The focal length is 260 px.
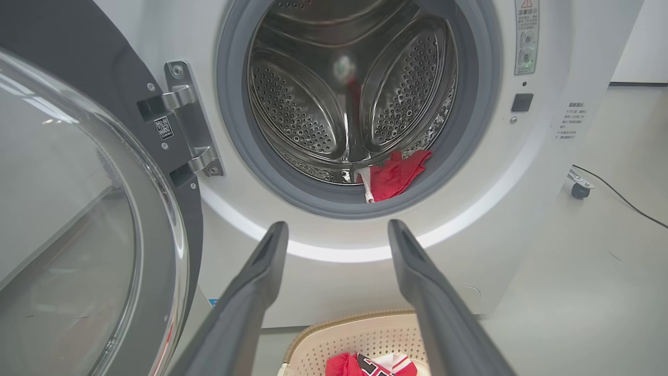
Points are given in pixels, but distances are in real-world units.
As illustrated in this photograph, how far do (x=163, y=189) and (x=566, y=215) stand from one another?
1.06 metres

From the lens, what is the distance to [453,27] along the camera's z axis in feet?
0.88

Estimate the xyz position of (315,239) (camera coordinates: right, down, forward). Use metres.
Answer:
(-0.025, 0.088, 0.394)

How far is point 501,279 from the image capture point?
438mm

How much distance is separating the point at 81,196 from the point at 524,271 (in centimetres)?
81.4

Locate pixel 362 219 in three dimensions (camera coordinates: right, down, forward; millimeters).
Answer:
(45, 55, 377)

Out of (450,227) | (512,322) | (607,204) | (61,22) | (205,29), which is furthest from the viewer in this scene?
(607,204)

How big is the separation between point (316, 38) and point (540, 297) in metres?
0.75

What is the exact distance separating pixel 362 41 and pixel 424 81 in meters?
0.16

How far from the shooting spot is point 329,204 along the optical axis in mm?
364

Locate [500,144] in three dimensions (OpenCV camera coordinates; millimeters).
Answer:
(212, -47, 316)

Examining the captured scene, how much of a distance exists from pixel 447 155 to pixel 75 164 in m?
0.36

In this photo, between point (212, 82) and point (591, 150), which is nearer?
point (212, 82)

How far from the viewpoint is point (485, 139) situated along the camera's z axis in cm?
31.4

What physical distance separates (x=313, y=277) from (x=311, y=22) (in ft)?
1.59

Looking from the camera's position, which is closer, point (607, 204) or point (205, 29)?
point (205, 29)

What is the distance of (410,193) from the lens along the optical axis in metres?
0.35

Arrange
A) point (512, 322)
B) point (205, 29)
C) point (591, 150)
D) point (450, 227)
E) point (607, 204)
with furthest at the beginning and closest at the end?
1. point (591, 150)
2. point (607, 204)
3. point (512, 322)
4. point (450, 227)
5. point (205, 29)

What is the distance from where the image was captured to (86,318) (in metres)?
0.18

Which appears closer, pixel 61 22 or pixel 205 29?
pixel 61 22

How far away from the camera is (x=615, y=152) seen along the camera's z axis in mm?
1114

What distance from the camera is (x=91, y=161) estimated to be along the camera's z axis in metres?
0.17

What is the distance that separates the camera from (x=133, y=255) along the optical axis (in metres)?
0.21
